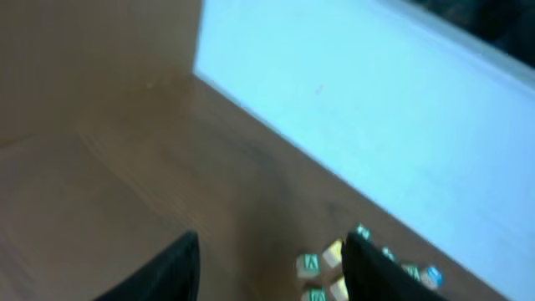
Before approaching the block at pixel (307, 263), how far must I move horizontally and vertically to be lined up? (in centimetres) right by 6.5 centimeters, down by 30.6 centimeters
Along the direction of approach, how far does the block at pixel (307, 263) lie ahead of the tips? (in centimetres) 26.2 centimeters
